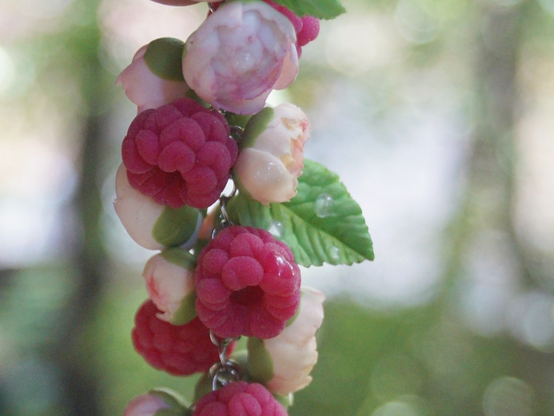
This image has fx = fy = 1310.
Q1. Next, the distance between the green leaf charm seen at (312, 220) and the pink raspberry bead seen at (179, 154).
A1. 0.020 meters

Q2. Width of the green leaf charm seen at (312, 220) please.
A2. 0.012 meters

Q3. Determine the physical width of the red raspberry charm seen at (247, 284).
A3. 0.012 meters

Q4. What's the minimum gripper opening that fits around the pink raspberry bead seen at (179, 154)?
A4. 0.012 meters

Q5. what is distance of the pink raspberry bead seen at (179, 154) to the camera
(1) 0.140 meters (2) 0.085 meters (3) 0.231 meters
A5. (1) 0.140 meters

